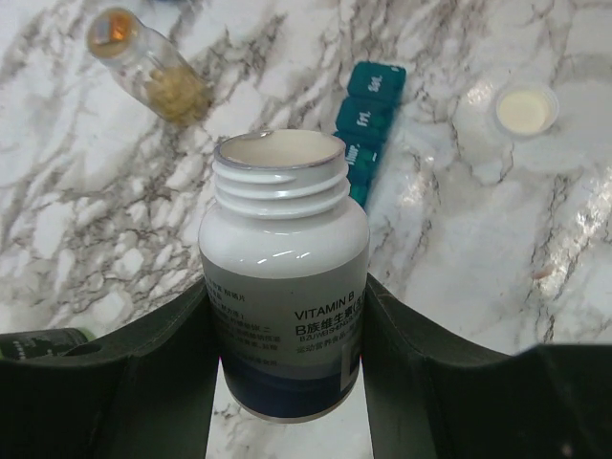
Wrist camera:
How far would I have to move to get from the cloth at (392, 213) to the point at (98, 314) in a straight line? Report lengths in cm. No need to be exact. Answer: no cloth in this image
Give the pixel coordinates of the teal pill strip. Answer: (370, 115)
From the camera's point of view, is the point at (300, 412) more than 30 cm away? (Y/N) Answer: N
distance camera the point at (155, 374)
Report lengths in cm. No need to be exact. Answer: 8
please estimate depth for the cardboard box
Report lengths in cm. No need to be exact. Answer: cardboard box not found
